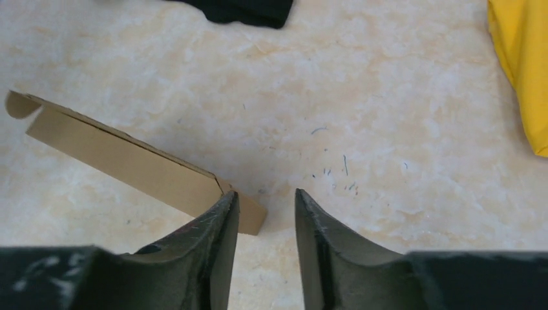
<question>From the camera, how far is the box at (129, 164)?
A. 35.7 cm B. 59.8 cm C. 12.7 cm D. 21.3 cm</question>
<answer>D</answer>
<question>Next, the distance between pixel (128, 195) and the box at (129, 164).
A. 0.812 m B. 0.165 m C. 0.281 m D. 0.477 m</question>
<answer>B</answer>
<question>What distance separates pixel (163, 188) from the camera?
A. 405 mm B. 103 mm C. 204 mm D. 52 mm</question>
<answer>C</answer>
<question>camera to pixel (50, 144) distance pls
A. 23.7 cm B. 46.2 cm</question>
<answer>A</answer>
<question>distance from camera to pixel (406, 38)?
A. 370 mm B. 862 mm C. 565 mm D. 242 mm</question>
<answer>A</answer>
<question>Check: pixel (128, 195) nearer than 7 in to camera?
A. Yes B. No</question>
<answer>B</answer>
